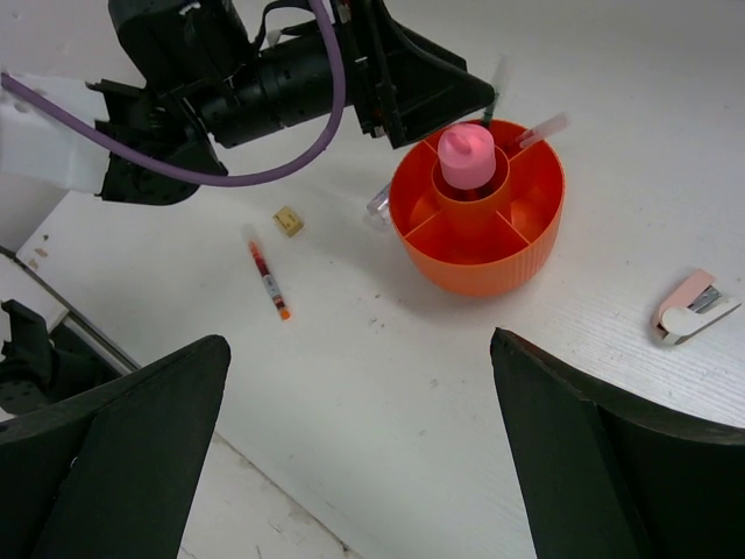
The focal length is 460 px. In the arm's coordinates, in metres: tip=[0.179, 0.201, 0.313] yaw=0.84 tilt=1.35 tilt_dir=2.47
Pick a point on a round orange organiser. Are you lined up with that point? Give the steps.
Round orange organiser: at (482, 247)
Spot straight below the gripper: (463, 450)
Error right in the picture ≈ 0.040 m
Error up in the picture ≈ 0.168 m
Picture right, in the arm's axes = (cos(yaw), sin(yaw)) = (cos(0.84), sin(0.84)) = (0.667, 0.745)
Picture up, in the arm's axes = (-sin(yaw), cos(yaw)) = (-0.745, 0.667)
Move = error right × picture right + error up × picture up = 0.040 × (0.667, 0.745) + 0.168 × (-0.745, 0.667) = (-0.098, 0.142) m
New position = tip + move = (0.179, 0.201) + (-0.098, 0.142) = (0.081, 0.343) m
Distance to move = √((-0.098)² + 0.142²) = 0.173 m
Lined up (within 0.02 m)? 0.173 ≥ 0.02, so no
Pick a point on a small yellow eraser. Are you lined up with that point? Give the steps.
Small yellow eraser: at (288, 220)
Spot straight below the gripper: (463, 450)
Error right in the picture ≈ -0.174 m
Error up in the picture ≈ 0.259 m
Picture right, in the arm's axes = (cos(yaw), sin(yaw)) = (cos(0.84), sin(0.84)) = (0.667, 0.745)
Picture up, in the arm's axes = (-sin(yaw), cos(yaw)) = (-0.745, 0.667)
Move = error right × picture right + error up × picture up = -0.174 × (0.667, 0.745) + 0.259 × (-0.745, 0.667) = (-0.309, 0.043) m
New position = tip + move = (0.179, 0.201) + (-0.309, 0.043) = (-0.130, 0.244) m
Distance to move = √((-0.309)² + 0.043²) = 0.312 m
Lined up (within 0.02 m)? 0.312 ≥ 0.02, so no
